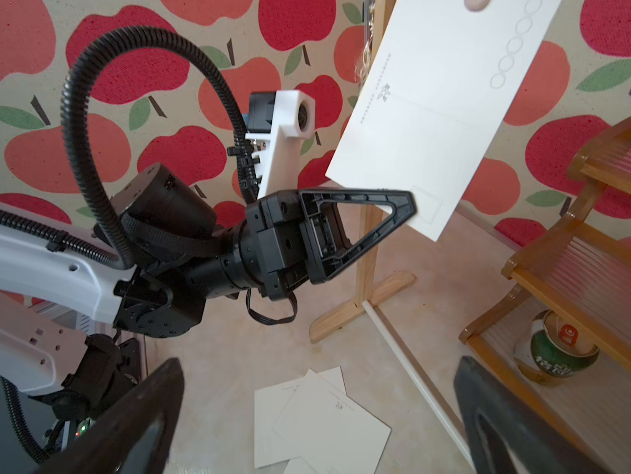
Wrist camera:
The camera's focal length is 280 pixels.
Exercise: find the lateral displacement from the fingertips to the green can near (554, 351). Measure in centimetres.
Estimate: 28.2cm right.
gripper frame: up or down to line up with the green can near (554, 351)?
It's down.
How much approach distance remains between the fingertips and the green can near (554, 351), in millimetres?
Approx. 171mm.
